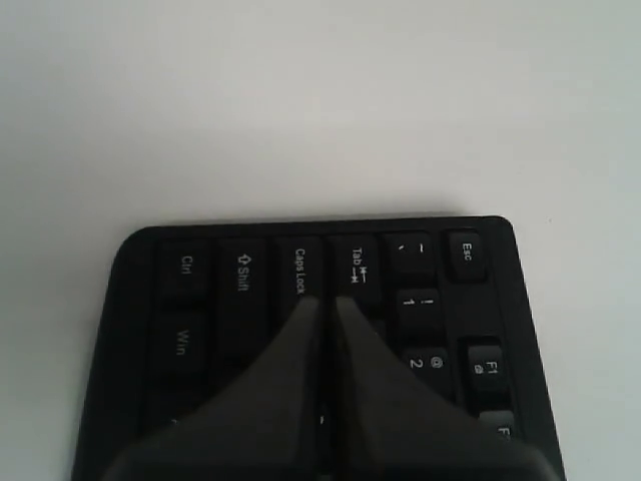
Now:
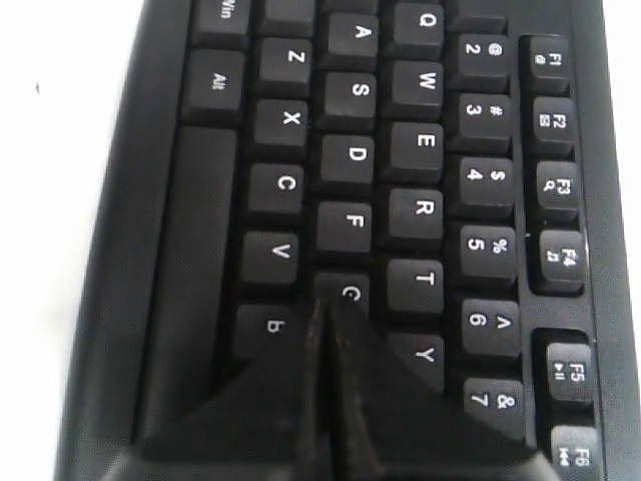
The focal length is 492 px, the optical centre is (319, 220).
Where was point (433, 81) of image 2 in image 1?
hidden
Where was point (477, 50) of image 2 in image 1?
[420, 364]
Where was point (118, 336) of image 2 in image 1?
out of view
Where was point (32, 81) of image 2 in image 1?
out of view
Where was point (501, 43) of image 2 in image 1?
[441, 354]
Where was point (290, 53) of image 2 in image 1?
hidden
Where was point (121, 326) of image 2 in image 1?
out of view
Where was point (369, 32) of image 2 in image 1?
hidden
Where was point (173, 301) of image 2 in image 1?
out of view
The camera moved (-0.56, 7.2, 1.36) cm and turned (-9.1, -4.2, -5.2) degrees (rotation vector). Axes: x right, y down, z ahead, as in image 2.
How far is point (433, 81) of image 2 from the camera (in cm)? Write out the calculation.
Same point in image 1: hidden, so can't triangulate
Depth ≈ 14.1 cm
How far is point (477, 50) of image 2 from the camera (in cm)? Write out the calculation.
Same point in image 1: (420, 364)
Lens distortion: small
Without the rotation = (420, 364) rotated by (9.1, 4.2, 5.2) degrees = (444, 294)
Disparity in y = 294 - 50 = 244 px
Pixels from centre = 294 - 220 = 74 px
Depth = (focal length × move down - pixels from centre × move ahead) / disparity = (492 × 7.2 - 74 × 1.36) / 244 = (3542.4 - 100.64) / 244 = 3441.76 / 244 = 14.1 cm
